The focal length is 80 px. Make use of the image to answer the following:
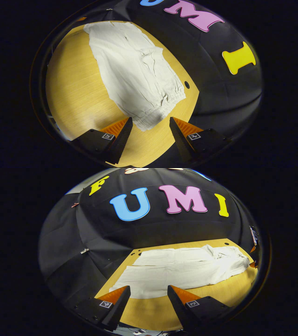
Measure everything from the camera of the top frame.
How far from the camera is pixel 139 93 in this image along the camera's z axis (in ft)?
0.656

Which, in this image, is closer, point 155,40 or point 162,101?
point 162,101

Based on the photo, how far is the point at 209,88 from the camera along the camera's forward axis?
0.413m

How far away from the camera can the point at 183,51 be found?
428mm

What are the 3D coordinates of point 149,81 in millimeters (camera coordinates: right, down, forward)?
(0, -15, 236)

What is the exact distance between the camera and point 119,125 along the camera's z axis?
101 millimetres

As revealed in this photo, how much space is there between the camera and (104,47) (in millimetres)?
195

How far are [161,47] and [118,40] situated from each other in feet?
1.045

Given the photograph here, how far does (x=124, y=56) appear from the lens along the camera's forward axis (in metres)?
0.223

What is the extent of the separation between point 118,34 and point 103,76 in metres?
0.294

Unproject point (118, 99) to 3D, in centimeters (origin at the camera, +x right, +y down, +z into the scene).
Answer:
(-7.5, 3.7, 16.6)

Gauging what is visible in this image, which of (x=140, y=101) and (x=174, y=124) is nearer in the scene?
(x=174, y=124)

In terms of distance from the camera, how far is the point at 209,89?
41.5 centimetres

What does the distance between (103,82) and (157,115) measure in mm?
176

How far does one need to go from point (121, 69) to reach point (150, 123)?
191 millimetres

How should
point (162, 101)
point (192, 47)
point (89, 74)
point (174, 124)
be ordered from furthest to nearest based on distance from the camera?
point (192, 47), point (162, 101), point (89, 74), point (174, 124)

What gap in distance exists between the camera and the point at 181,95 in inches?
10.99

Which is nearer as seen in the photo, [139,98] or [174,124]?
[174,124]

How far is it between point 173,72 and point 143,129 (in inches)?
12.17

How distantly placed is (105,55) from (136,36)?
0.895 ft

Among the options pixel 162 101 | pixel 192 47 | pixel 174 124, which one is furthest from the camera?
pixel 192 47

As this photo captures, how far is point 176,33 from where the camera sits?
0.357 m

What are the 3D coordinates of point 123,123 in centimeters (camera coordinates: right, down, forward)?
(-4.6, 7.6, 11.1)
